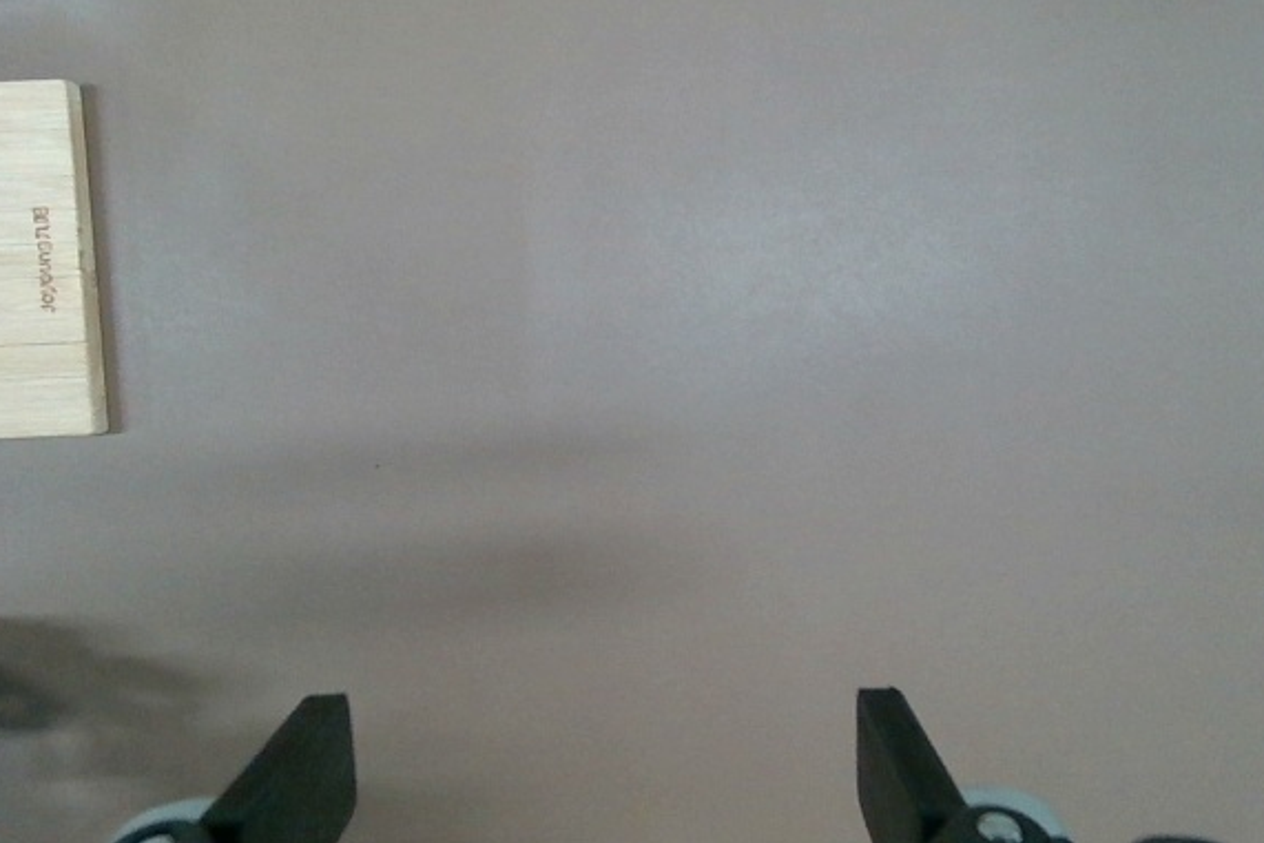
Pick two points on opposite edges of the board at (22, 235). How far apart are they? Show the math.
Physical size ≈ 23.4 cm
Opposite edges: (17, 84), (30, 437)
Apparent size = sqrt((30 - 17)^2 + (437 - 84)^2) = 353 px
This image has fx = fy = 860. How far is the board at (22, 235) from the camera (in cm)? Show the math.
Depth = focal length * physical size / apparent size = 860 * 23.4 / 353 = 57.0 cm
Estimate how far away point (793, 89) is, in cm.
56.8
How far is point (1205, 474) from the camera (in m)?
0.583
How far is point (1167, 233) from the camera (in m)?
0.572
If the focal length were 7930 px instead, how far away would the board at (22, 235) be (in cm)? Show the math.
Depth = focal length * physical size / apparent size = 7930 * 23.4 / 353 = 525.7 cm
